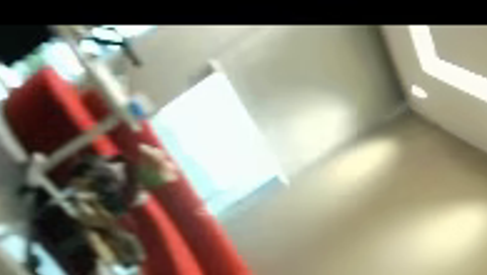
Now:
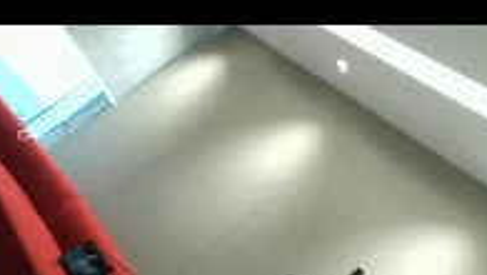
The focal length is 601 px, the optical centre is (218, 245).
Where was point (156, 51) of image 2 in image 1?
[329, 135]
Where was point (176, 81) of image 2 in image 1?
[347, 163]
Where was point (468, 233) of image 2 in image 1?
out of view
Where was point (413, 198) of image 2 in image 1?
out of view
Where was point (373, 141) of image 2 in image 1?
out of view
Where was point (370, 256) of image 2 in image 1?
out of view
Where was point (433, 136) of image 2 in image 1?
out of view
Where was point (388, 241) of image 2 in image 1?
out of view
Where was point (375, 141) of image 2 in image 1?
out of view
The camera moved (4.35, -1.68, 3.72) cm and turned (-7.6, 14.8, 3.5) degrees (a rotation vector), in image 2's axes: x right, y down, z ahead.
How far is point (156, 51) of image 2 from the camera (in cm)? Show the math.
Match in image 1: (329, 135)
Lens distortion: small
Without the rotation = (329, 135) rotated by (7.6, -14.8, -3.5) degrees = (164, 50)
Shift in x = 164 - 156 = 8 px, too small to triangulate
Depth: about 341.0 cm
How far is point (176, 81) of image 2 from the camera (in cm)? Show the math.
Match in image 1: (347, 163)
Lens distortion: small
Without the rotation = (347, 163) rotated by (7.6, -14.8, -3.5) degrees = (183, 79)
Shift in x = 183 - 176 = 7 px, too small to triangulate
Depth: about 336.0 cm
